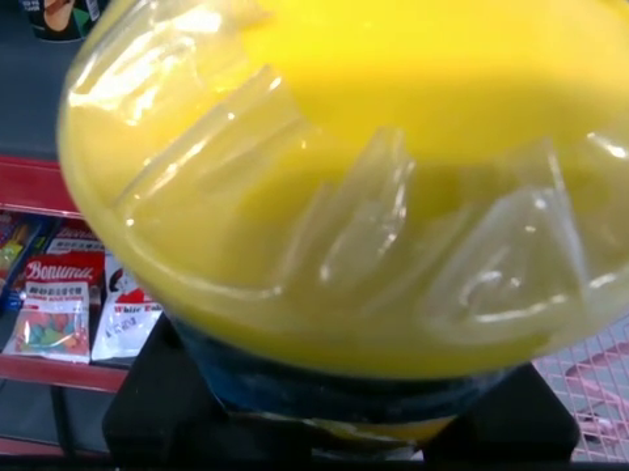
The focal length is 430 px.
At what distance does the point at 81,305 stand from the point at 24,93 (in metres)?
0.392

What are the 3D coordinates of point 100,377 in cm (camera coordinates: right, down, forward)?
(-32.1, 21.3, 61.9)

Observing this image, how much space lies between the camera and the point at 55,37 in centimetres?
37.6

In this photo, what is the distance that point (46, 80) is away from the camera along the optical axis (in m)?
0.342

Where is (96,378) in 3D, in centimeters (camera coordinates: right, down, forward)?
(-32.7, 21.5, 61.9)

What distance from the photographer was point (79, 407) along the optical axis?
940 millimetres

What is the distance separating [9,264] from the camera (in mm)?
661

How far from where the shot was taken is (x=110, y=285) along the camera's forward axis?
645mm

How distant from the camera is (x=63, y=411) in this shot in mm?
924

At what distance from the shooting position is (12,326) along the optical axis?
0.624 meters

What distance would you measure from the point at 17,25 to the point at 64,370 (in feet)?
1.541

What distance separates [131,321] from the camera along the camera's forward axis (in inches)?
24.81

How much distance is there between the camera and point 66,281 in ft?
2.098

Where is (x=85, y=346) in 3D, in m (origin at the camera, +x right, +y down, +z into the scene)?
(-0.342, 0.166, 0.616)
